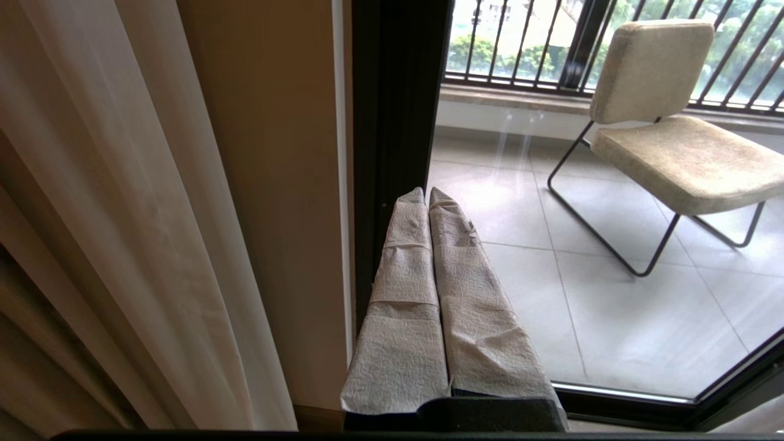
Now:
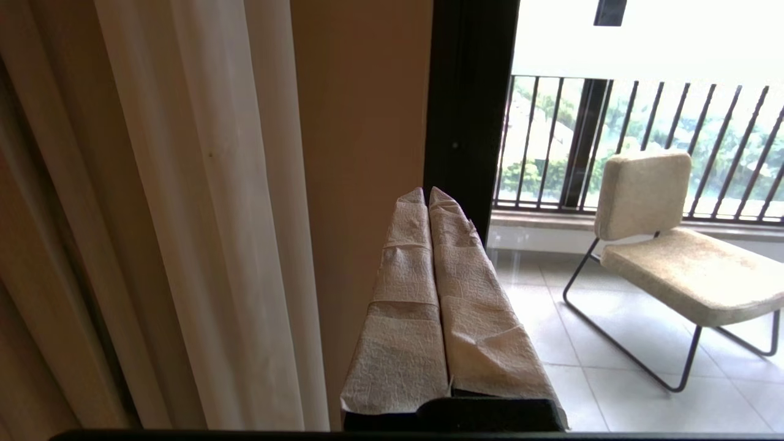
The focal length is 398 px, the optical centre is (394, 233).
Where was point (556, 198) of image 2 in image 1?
[555, 77]
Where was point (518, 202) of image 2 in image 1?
[513, 80]
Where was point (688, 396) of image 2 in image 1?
[652, 281]
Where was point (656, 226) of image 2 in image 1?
[658, 111]
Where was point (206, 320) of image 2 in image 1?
[61, 151]
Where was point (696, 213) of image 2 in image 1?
[705, 100]
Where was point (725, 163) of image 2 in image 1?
[750, 45]
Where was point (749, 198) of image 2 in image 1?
[767, 86]
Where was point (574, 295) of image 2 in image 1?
[559, 182]
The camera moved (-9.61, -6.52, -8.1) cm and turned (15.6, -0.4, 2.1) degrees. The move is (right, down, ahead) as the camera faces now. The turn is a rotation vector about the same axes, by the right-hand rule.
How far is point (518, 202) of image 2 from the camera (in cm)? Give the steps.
Same point in image 1: (513, 80)
Lens distortion: small
With the camera's turn undone = (513, 80) rotated by (-15.6, 0.4, -2.1) degrees = (505, 191)
Disparity in x = 505 - 518 = -13 px
Pixels from centre = 505 - 394 = 111 px
Depth = (focal length * move right - pixels from centre * move ahead) / disparity = (398 * (-9.61) - 111 * (-8.1)) / (-13) = (-3824.78 - (-899.1)) / (-13) = -2925.68 / (-13) = 225.1 cm
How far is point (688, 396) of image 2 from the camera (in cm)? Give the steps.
Same point in image 1: (652, 281)
Lens distortion: small
With the camera's turn undone = (652, 281) rotated by (-15.6, 0.4, -2.1) degrees = (678, 387)
Disparity in x = 678 - 688 = -10 px
Pixels from centre = 678 - 394 = 284 px
Depth = (focal length * move right - pixels from centre * move ahead) / disparity = (398 * (-9.61) - 284 * (-8.1)) / (-10) = (-3824.78 - (-2300.4)) / (-10) = -1524.38 / (-10) = 152.4 cm
